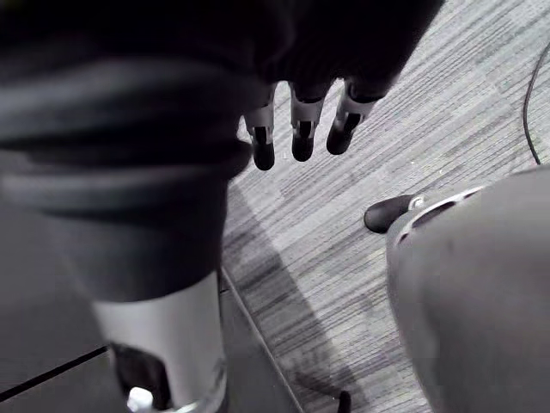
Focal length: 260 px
Operator: what depth is the spot at pixel 231,379 at
Robot: 11.3 inches.
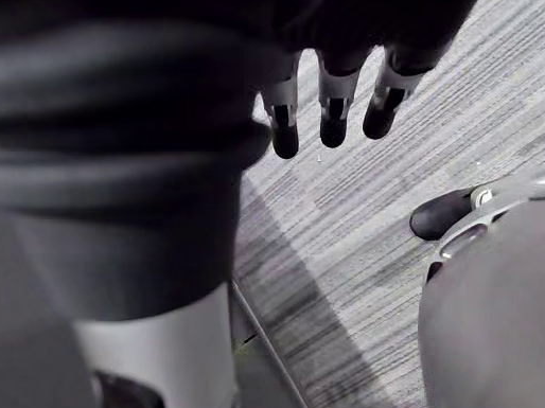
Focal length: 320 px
Operator: what depth is the spot at pixel 351,81 at
Robot: 5.7 inches.
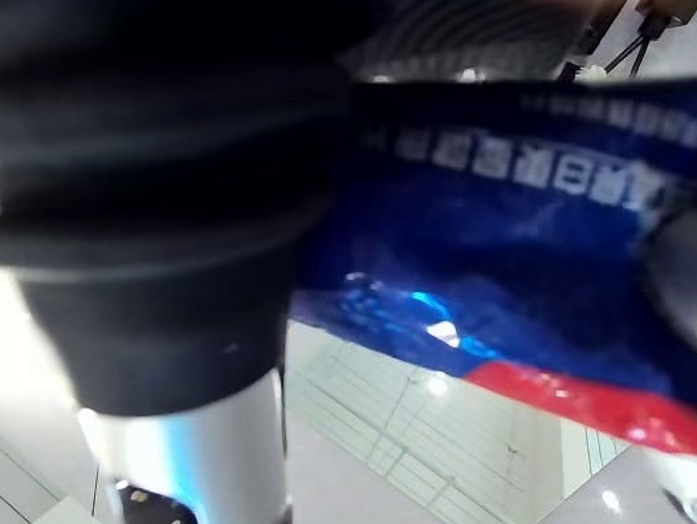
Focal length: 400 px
Operator: what depth is the spot at pixel 302,255 at
Robot: 3.0 inches.
